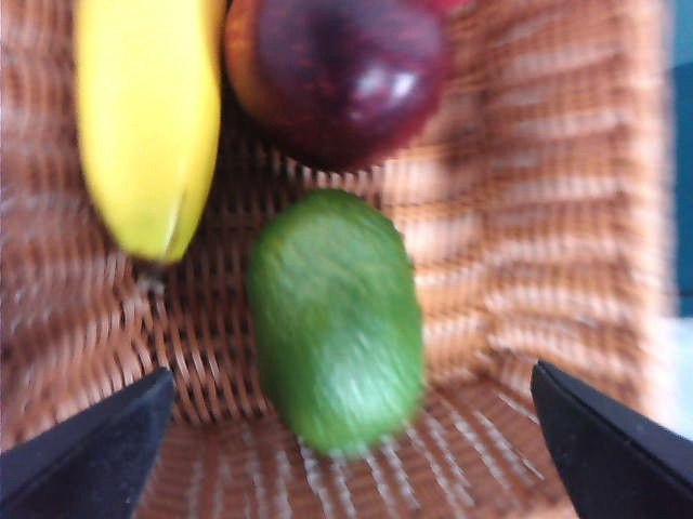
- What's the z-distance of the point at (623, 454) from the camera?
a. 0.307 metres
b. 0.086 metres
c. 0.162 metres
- b
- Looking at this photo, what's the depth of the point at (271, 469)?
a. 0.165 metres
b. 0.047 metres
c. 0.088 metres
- a
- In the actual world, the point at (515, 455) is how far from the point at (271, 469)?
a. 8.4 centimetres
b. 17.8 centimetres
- a
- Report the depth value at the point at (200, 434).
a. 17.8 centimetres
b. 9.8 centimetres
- a
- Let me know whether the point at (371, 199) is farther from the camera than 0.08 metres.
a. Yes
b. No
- a
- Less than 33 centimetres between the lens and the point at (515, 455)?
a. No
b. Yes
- b
